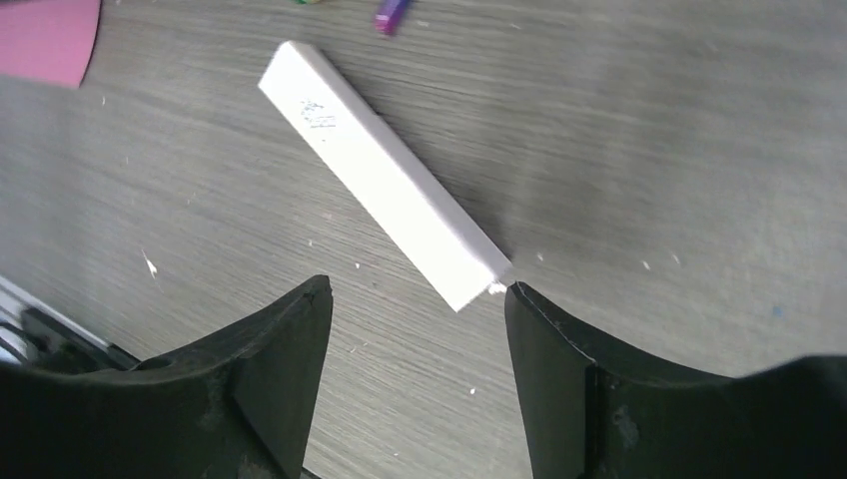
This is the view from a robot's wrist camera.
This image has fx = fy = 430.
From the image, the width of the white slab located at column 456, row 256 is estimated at 3.4 centimetres.
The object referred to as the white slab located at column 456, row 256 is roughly 15.2 centimetres long.
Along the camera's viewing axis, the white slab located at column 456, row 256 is 19.5 centimetres out.
